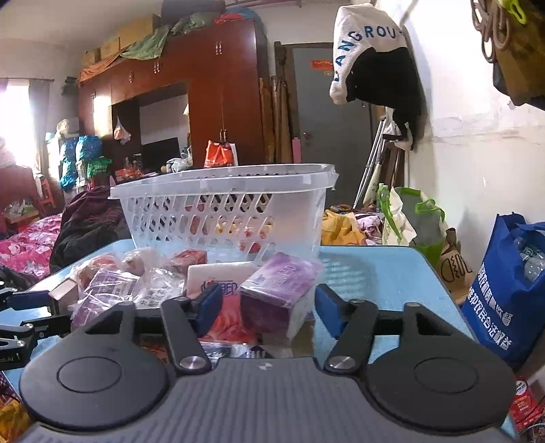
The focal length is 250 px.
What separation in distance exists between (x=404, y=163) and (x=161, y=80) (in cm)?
252.3

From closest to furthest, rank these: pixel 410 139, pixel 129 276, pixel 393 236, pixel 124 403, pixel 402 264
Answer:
pixel 124 403, pixel 129 276, pixel 402 264, pixel 393 236, pixel 410 139

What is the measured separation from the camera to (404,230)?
25.60 inches

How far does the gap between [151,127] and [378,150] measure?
2781 millimetres

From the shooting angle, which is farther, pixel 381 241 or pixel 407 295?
pixel 381 241

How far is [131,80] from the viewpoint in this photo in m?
2.328

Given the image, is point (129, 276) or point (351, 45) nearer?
point (129, 276)

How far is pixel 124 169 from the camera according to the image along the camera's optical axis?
108.94 inches

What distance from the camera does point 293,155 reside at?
2.651 m

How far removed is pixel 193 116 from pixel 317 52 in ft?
4.863

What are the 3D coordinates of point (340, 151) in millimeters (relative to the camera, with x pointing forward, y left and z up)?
(2484, -732, 792)

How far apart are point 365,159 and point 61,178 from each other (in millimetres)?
3695

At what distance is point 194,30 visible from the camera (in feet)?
6.649

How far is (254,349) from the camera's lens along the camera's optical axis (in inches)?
5.74

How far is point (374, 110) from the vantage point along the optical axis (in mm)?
2302

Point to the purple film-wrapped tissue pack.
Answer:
(278, 290)

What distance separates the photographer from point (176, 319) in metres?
0.078

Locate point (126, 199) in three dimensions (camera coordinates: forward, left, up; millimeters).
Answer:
(287, 183, 36)
